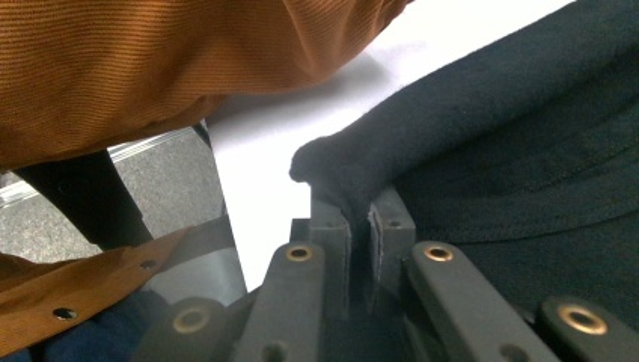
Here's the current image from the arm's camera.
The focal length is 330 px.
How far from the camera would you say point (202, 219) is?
1.009 m

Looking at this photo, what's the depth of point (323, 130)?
0.192 m

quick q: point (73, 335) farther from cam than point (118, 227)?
nope

